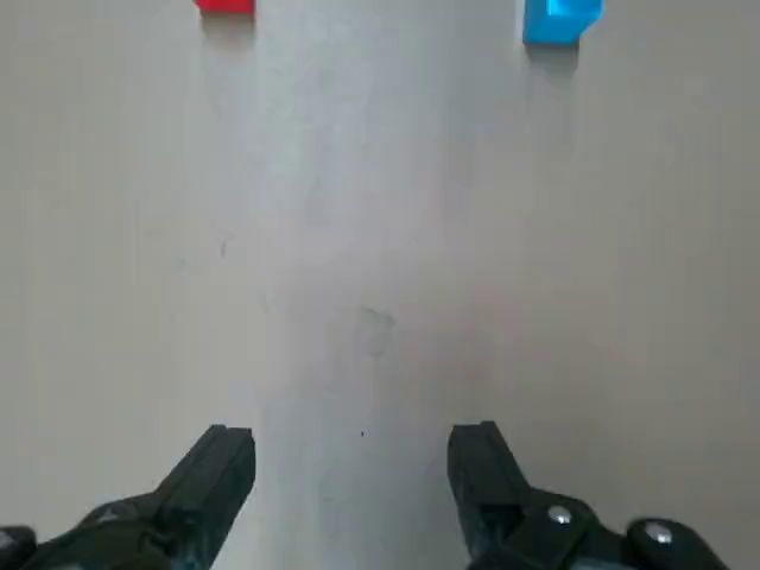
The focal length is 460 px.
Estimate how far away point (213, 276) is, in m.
0.29
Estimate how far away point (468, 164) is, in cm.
28.9
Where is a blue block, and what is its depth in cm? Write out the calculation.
Location: (555, 23)
Opposite edges: (524, 22), (594, 22)
Size in pixels = 594 - 524 = 70 px
Real size ≈ 3.9 cm
Depth = focal length × real size / size in pixels = 460 × 3.9 / 70 = 25.6 cm
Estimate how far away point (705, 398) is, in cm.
32.2
